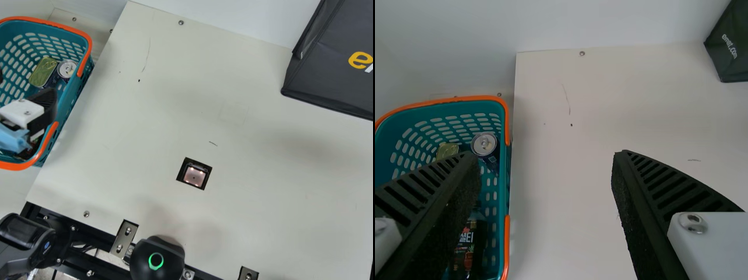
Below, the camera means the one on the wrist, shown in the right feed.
**Question:** Does the spot at (503,154) fall at a range of less than 70 cm from the camera?
a. No
b. Yes
**Answer:** b.

**Question:** Quick one: depth of the dark bottle @ (467,247)?
a. 46 cm
b. 26 cm
c. 15 cm
**Answer:** a.

**Question:** From the camera's viewpoint, is the spot at (542,239) closer in than the spot at (543,150)?
a. Yes
b. No
**Answer:** a.

**Question:** Does the spot at (539,254) fall at a range of less than 50 cm from the camera?
a. No
b. Yes
**Answer:** b.

